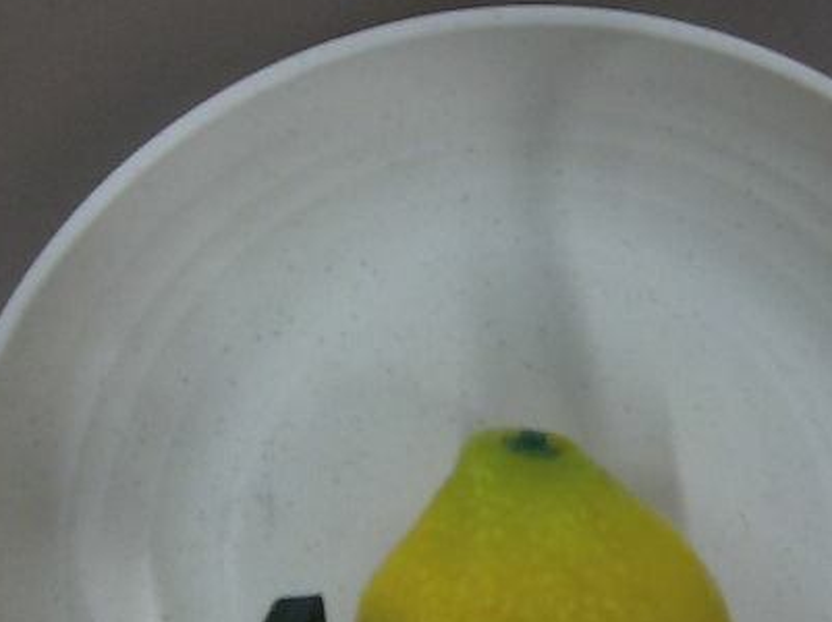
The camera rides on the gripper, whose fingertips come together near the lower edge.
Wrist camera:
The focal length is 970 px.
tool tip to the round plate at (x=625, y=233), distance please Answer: 6.5 centimetres.
